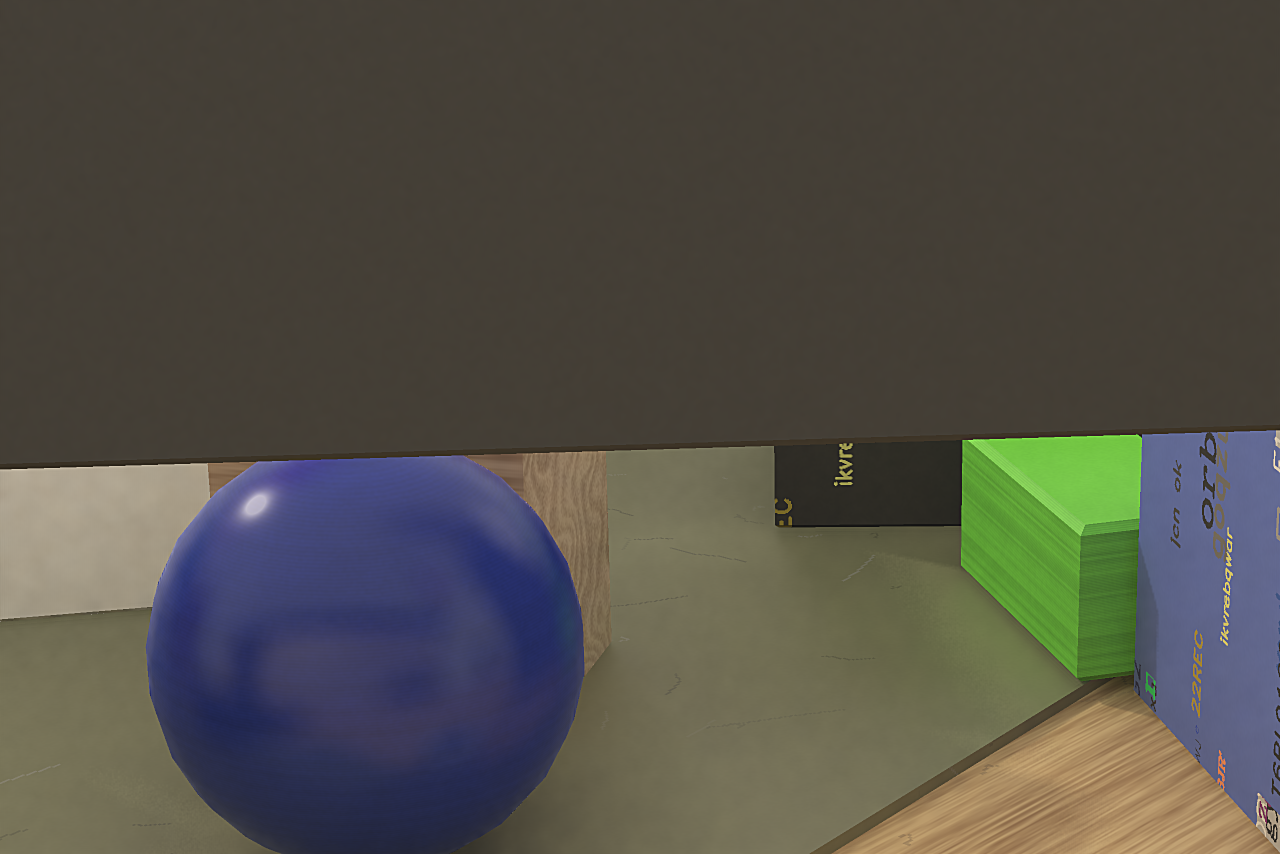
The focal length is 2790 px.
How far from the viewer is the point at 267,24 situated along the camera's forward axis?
291 mm

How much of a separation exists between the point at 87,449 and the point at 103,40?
4.5 centimetres

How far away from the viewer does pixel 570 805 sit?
45.1 centimetres

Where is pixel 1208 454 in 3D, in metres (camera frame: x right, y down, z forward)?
(0.091, 0.004, 0.448)

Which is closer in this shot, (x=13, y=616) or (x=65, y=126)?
(x=65, y=126)

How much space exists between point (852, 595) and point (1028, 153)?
24.5 centimetres

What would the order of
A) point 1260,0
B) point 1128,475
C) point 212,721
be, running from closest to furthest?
point 1260,0, point 212,721, point 1128,475

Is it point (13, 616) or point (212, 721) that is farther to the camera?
point (13, 616)

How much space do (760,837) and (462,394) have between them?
15.5 cm

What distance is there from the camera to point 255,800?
0.405 m

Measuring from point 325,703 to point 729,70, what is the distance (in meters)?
0.138

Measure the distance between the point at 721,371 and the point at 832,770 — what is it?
17.0 centimetres

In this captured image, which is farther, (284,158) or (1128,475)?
(1128,475)

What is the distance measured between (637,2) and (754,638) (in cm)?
24.0

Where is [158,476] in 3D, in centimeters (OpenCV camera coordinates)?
(-9.1, 0.9, 52.8)

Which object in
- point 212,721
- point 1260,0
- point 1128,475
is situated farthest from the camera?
point 1128,475

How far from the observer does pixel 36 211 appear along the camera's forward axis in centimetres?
29.7

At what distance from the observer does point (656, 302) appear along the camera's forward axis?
0.302 m

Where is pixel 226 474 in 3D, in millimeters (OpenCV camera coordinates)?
(-70, 8, 475)

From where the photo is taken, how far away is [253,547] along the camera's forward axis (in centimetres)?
40.2

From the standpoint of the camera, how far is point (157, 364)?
303mm

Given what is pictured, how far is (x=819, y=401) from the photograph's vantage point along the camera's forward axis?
1.002 feet

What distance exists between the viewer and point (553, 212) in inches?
11.74
